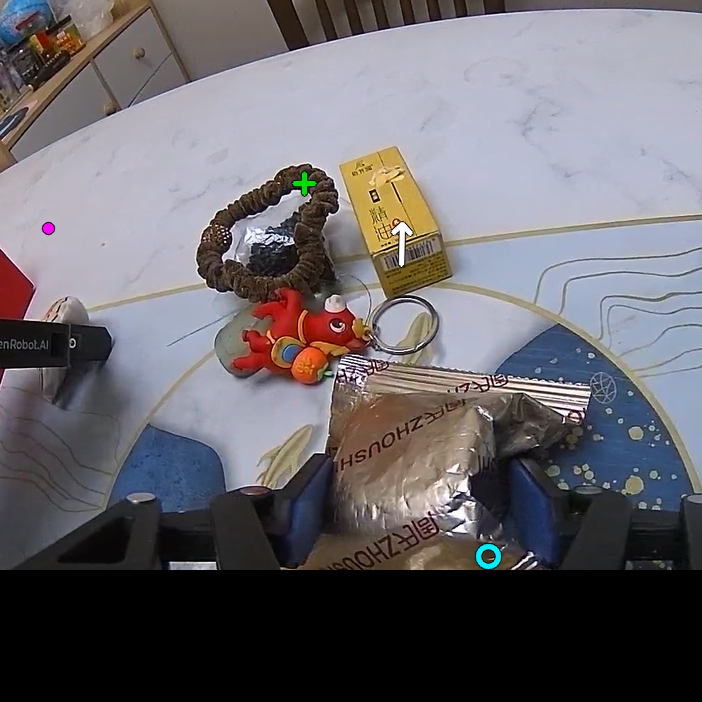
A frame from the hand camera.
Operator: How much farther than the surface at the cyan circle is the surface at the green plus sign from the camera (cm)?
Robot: 13 centimeters.
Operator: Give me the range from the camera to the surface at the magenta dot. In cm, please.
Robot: 41 centimeters.
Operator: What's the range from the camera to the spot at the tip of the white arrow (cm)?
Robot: 21 centimeters.
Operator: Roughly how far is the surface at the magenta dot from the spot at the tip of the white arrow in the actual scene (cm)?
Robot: 36 centimeters.
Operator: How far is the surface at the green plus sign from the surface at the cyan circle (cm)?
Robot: 18 centimeters.
